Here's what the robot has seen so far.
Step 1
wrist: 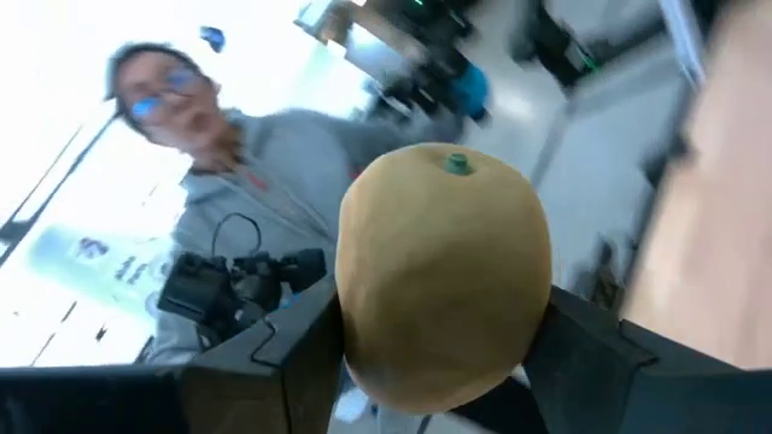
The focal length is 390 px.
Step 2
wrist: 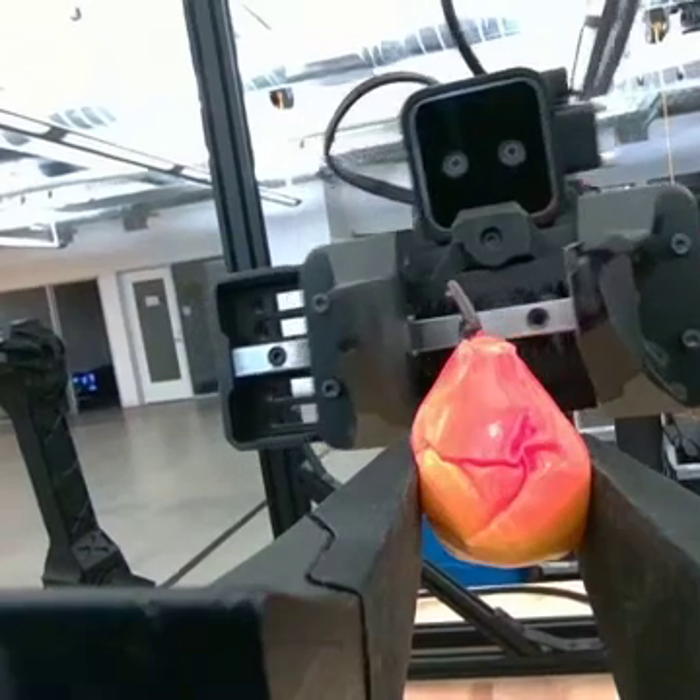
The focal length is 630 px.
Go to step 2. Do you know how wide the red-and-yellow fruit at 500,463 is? It's about 0.025 m across.
